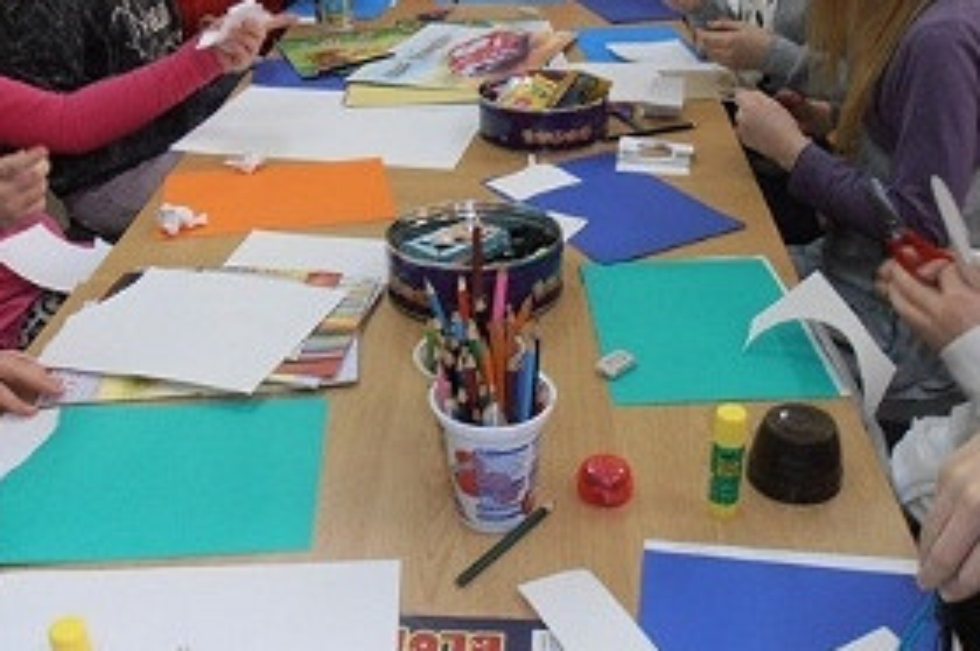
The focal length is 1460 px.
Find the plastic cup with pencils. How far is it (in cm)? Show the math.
Pixel: (491, 456)
Opposite edges: (491, 411), (495, 530)
Size in the image = sqrt((495 - 491)**2 + (530 - 411)**2) = 119 px
Physical size ~ 8.3 cm
Distance = focal length * physical size / size in the image = 1460 * 8.3 / 119 = 101.8 cm
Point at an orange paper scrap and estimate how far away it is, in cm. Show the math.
Pixel: (285, 194)
Opposite edges: (162, 197), (393, 194)
Size in the image = sqrt((393 - 162)**2 + (197 - 194)**2) = 231 px
Physical size ~ 25.4 cm
Distance = focal length * physical size / size in the image = 1460 * 25.4 / 231 = 160.5 cm
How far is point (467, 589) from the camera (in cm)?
98.7
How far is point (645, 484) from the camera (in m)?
1.077
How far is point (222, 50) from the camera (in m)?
1.914
